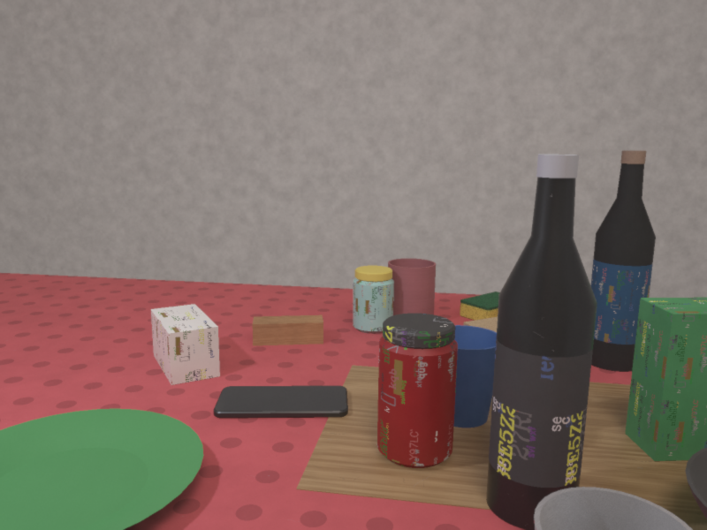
i need the depth for the jar @ (372,298)
Round it.
96 cm
How far off is the jar @ (372,298) from the spot at pixel (664,389)? Round it.
47 cm
Does the spot at pixel (586,385) lie beyond 80 cm of the camera?
nope
Check whether the distance from the camera to the block @ (287,330) is below 200 cm.
yep
